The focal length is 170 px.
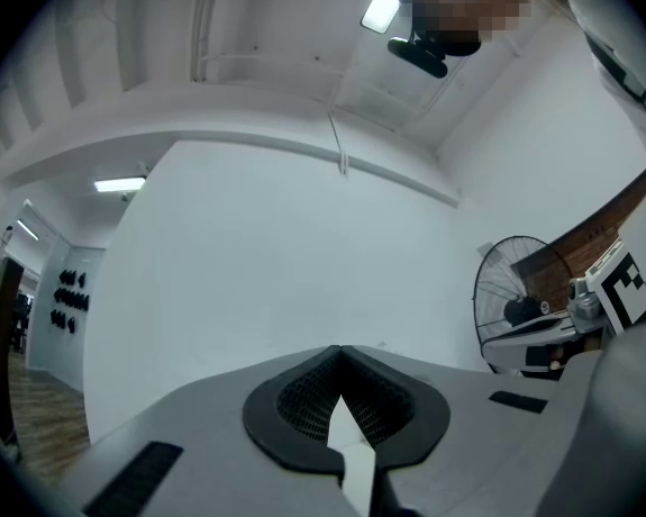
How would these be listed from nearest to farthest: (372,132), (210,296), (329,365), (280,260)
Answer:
(329,365)
(210,296)
(280,260)
(372,132)

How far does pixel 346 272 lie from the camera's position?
0.667 metres

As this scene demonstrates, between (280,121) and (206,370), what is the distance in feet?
4.950

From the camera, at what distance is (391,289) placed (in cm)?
69.1

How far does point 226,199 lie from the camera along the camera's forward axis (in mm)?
676

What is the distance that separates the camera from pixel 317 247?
2.255ft

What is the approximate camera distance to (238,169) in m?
0.789

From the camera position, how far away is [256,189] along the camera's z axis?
2.472 ft

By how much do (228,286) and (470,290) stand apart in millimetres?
1335

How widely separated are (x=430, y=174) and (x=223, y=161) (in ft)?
6.028

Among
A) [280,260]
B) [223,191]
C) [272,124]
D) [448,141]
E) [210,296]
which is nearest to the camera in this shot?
[210,296]

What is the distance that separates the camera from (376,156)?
3.977 ft

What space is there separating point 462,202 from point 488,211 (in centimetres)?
31.5

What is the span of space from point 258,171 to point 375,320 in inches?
35.67

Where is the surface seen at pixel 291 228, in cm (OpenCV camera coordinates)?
(-13.1, -12.4, 69.6)

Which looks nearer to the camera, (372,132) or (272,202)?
(272,202)

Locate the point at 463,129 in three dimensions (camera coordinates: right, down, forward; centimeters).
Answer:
(177.0, -169.7, 146.6)

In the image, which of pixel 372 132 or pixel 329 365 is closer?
pixel 329 365

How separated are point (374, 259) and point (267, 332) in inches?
20.92

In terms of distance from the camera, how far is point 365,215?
2.898ft

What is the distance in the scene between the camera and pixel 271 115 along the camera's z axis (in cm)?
110.6

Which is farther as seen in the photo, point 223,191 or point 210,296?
point 223,191

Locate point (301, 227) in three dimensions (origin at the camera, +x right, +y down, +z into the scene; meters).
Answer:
(-0.091, -0.132, 0.715)
